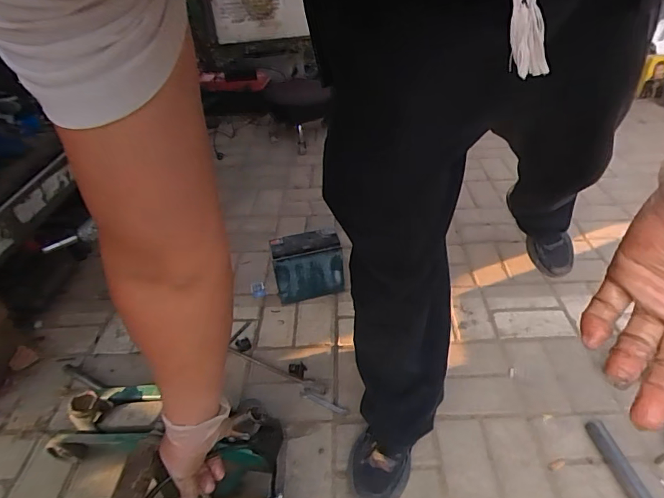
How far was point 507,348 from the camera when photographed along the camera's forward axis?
38.34 inches

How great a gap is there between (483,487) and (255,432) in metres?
0.416

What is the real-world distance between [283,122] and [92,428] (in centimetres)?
152.0

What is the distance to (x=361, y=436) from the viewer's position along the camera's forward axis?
80.4 centimetres

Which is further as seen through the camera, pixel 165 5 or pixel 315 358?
pixel 315 358

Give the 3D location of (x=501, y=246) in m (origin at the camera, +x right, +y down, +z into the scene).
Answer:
(0.513, -0.006, 1.273)

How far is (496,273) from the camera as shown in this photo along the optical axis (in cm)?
117.3

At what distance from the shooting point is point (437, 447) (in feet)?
2.613

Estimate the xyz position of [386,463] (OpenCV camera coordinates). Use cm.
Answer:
(9.5, 37.2, 72.9)

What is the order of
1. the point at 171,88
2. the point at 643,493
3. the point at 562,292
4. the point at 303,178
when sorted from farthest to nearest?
the point at 303,178
the point at 562,292
the point at 643,493
the point at 171,88

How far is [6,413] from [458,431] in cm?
89.3

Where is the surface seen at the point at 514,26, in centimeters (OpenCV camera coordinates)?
(17.0, -20.7, 40.1)

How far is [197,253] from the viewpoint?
1.069 ft

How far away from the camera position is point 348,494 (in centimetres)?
73.9

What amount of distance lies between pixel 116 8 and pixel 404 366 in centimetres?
58.2

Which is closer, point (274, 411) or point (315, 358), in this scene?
point (274, 411)

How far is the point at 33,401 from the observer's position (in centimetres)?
88.6

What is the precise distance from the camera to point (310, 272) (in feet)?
3.531

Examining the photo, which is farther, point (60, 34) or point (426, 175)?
point (426, 175)

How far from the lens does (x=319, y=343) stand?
1005 mm

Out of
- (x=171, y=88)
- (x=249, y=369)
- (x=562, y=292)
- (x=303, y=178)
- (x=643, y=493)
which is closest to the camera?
(x=171, y=88)

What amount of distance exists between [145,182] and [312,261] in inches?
31.45

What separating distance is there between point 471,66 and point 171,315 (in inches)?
14.75
